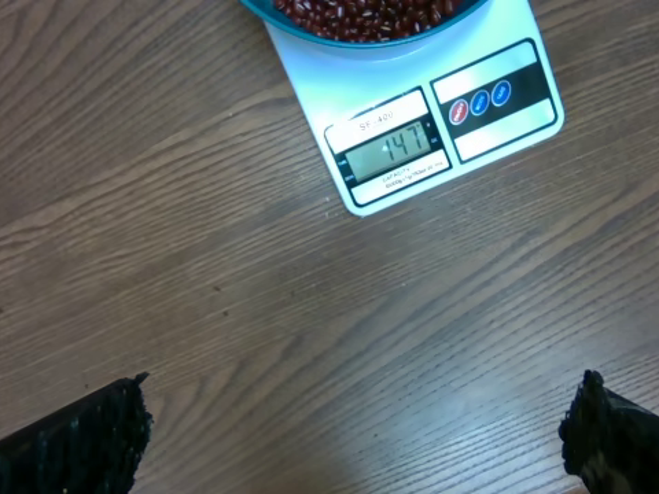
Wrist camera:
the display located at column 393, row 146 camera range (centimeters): 28.6
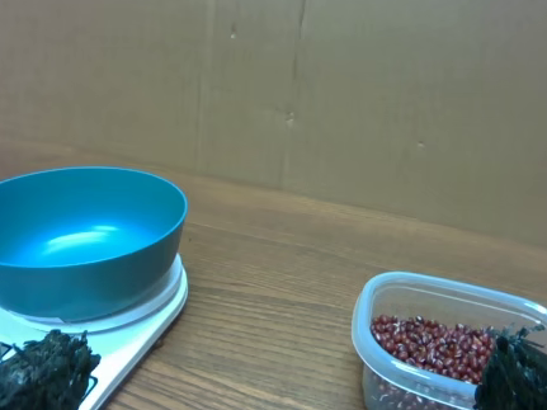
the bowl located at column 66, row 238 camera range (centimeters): 38.9
